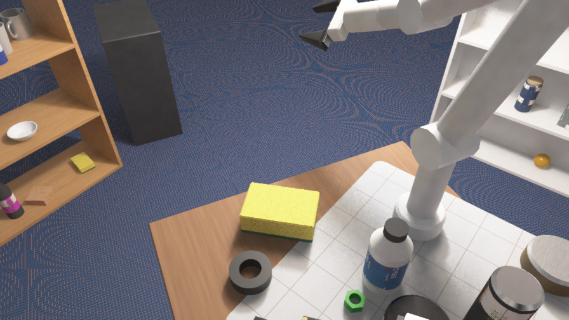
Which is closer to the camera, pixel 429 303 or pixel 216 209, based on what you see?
pixel 429 303

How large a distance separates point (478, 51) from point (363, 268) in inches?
63.33

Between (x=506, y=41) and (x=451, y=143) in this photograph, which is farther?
(x=451, y=143)

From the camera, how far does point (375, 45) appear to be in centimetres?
278.3

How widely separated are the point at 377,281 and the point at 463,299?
0.127 m

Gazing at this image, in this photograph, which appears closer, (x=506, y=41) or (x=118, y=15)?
(x=506, y=41)

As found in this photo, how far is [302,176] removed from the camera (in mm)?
743

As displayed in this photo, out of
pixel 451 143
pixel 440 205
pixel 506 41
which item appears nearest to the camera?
pixel 506 41

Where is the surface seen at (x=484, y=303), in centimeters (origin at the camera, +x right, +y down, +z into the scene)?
(22.2, 16.0, 45.8)

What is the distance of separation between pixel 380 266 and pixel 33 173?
183.9 cm

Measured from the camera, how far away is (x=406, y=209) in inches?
25.20

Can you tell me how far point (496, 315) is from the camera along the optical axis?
1.460ft

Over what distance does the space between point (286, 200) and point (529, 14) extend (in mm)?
403

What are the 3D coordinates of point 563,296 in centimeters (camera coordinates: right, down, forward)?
(38.4, 18.8, 56.7)

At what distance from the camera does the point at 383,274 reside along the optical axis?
0.539 meters

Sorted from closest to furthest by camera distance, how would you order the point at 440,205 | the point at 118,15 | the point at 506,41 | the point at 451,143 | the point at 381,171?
the point at 506,41 → the point at 451,143 → the point at 440,205 → the point at 381,171 → the point at 118,15

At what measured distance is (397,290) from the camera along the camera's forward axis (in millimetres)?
577

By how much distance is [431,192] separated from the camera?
584 mm

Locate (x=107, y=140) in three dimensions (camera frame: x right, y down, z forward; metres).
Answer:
(-0.789, -0.086, 1.829)

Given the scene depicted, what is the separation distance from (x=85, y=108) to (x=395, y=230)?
1.578m

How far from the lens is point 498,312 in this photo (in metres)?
0.440

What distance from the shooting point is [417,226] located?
2.029ft

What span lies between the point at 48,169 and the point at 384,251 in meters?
1.824
